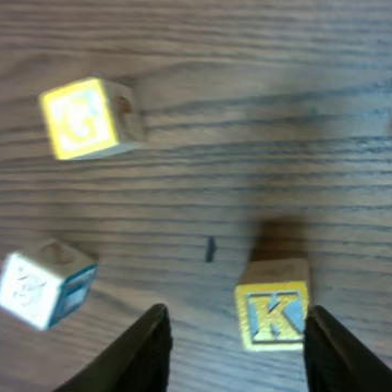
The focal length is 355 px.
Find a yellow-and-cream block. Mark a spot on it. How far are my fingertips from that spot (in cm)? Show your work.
Where the fingertips would meet: pixel (234, 324), depth ≈ 9.5 cm
Yellow-and-cream block: pixel (86, 118), depth ≈ 15.0 cm
Forward = object depth - fingertip depth = 15.0 - 9.5 = 5.5 cm
Right of the fingertips ≈ -6.3 cm
Down from the fingertips ≈ -6.7 cm
Total distance = sqrt(forward^2 + right^2 + down^2) = sqrt(5.5^2 + (-6.3)^2 + (-6.7)^2) = 10.7 cm
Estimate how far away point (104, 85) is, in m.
0.150
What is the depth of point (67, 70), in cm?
18.3
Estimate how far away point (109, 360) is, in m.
0.064
